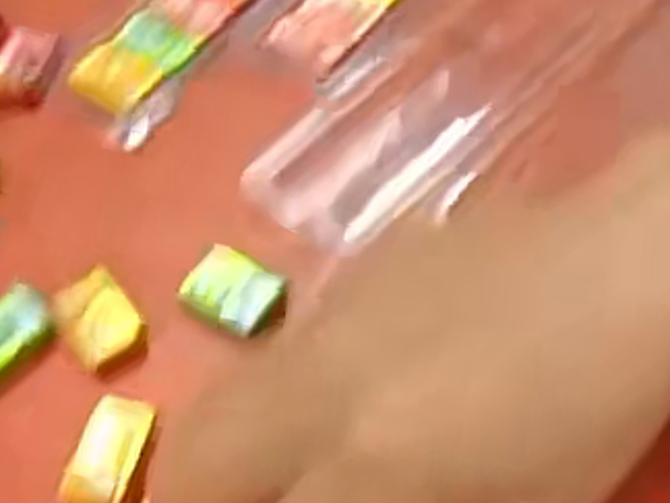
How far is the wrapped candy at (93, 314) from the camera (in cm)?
33.0
